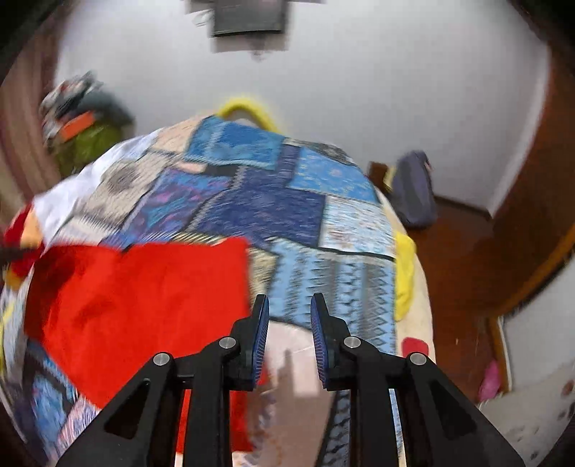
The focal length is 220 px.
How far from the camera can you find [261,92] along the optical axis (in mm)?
1065

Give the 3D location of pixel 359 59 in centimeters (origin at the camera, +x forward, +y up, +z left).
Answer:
(84.4, 99.3, -37.9)

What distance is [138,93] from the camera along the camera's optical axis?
997mm

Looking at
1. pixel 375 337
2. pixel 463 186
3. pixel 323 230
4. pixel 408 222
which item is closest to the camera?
pixel 375 337

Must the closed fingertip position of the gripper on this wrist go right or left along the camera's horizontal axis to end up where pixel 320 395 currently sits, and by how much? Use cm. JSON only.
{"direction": "right", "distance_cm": 3.0}

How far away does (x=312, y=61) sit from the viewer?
89.4cm

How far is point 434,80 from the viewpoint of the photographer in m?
0.817

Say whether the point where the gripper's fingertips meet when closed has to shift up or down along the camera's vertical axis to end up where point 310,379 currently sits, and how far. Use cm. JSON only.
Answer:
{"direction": "down", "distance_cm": 10.5}

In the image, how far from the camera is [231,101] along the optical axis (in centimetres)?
110.9

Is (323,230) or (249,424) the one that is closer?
(249,424)

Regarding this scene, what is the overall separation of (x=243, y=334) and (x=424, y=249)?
1.315m

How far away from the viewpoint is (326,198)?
0.422m

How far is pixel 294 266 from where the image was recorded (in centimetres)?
30.6

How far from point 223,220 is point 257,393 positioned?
0.835ft

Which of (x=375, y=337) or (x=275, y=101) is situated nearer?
(x=375, y=337)

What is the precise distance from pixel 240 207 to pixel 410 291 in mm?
318

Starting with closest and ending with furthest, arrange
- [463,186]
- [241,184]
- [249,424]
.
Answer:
[249,424], [241,184], [463,186]

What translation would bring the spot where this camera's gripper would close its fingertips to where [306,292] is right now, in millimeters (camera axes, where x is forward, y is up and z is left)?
(154, -30, -21)

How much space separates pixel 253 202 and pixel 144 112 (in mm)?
1477

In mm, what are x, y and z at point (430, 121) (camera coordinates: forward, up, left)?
(1027, 762, -893)

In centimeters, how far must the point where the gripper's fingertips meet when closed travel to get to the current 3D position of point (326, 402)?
13.8

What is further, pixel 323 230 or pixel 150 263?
pixel 323 230

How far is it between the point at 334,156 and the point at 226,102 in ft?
3.124

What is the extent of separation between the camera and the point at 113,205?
1.327 ft

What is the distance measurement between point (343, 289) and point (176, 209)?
0.331 meters

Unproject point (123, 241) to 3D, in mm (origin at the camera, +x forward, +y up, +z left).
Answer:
(329, 1, 312)

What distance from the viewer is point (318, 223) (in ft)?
1.219
